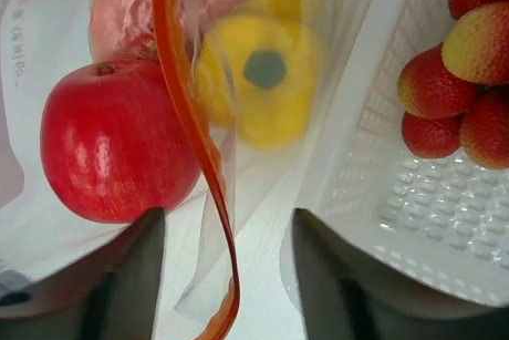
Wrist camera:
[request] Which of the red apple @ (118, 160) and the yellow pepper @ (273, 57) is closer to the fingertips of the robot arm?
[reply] the red apple
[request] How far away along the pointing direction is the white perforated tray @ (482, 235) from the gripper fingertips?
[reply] 6.2 cm
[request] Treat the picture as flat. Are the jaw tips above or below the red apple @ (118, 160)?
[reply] below
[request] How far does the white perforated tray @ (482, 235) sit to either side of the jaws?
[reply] right by 16.5 cm
